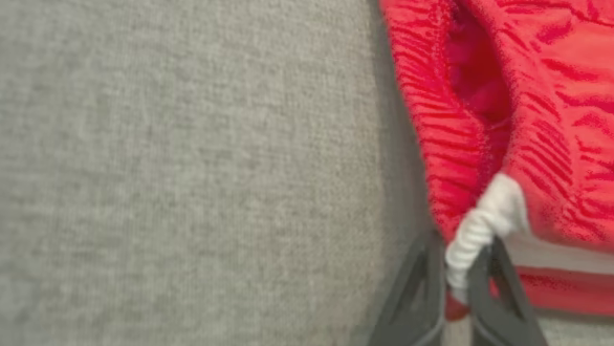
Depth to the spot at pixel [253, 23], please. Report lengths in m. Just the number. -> 0.136
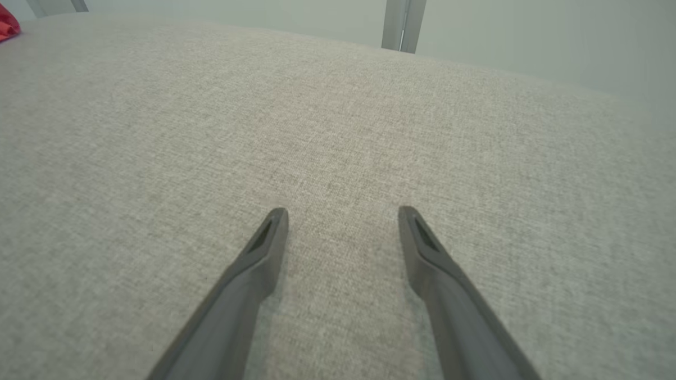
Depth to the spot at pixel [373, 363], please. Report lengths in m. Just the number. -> 0.081
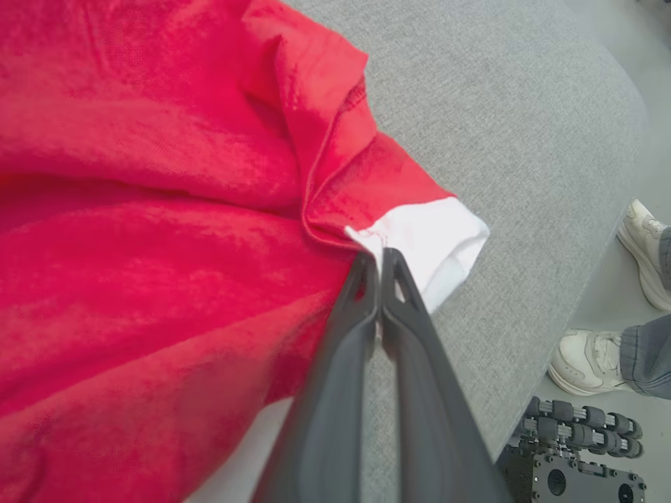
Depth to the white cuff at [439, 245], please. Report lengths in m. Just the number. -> 0.135
